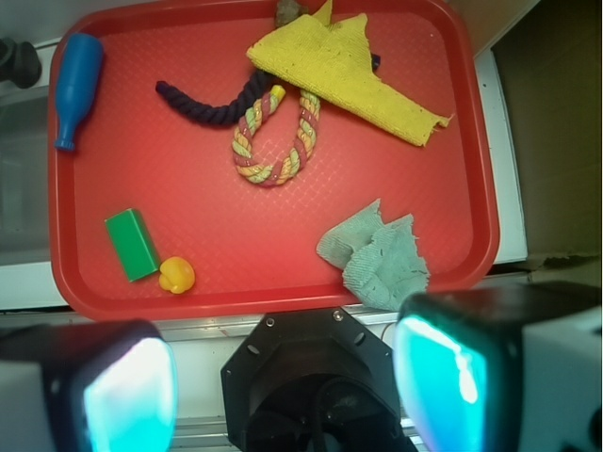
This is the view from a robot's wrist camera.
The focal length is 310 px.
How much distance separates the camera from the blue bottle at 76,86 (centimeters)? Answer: 27.0 centimeters.
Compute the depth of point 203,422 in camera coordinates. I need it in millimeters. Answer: 287 millimeters.
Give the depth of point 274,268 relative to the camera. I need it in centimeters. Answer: 28.7 centimeters.
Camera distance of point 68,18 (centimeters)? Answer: 28.4 centimeters.
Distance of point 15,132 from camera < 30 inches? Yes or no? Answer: Yes.
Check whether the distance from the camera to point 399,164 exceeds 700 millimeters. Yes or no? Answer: No.
